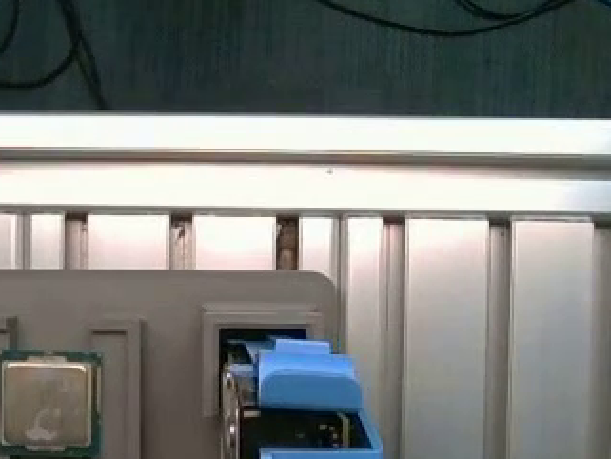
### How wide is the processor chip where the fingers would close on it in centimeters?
Approx. 3.4 cm.

